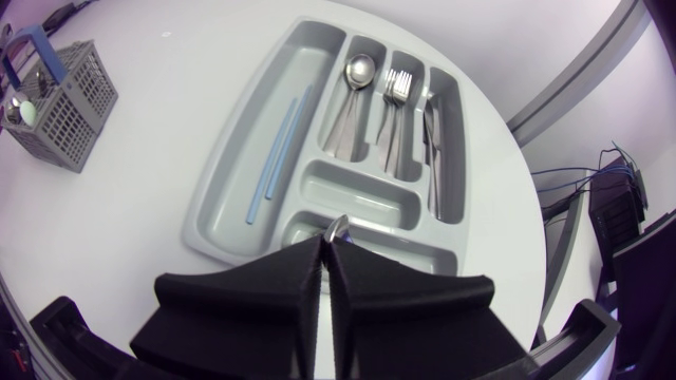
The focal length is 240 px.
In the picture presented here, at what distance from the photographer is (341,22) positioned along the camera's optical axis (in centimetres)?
43.4

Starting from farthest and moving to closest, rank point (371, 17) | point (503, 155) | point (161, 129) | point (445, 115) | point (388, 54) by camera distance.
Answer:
point (371, 17) → point (503, 155) → point (445, 115) → point (388, 54) → point (161, 129)

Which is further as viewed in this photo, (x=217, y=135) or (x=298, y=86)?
(x=298, y=86)

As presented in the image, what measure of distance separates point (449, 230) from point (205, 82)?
374 mm

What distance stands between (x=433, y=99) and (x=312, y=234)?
0.309m

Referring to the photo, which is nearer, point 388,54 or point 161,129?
point 161,129

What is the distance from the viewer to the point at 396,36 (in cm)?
45.6

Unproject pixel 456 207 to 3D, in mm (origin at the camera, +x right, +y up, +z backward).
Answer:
(155, -36, -259)

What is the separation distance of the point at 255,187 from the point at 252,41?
0.892 ft

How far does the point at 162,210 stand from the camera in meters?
0.218

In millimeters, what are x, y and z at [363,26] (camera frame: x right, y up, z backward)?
(77, 328, -444)

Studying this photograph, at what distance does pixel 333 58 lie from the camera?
36.1cm

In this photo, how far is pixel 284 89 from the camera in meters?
0.319

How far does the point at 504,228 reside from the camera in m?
0.303

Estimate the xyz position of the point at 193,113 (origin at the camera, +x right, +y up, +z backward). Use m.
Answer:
(-0.178, 0.085, -0.275)

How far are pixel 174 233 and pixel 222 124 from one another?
0.478ft

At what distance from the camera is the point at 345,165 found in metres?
0.236

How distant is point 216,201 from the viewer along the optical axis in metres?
0.228

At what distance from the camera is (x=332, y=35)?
1.093ft

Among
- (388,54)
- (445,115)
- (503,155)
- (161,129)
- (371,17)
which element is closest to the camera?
(161,129)

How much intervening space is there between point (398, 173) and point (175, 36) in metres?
0.468

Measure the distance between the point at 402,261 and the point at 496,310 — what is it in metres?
0.189
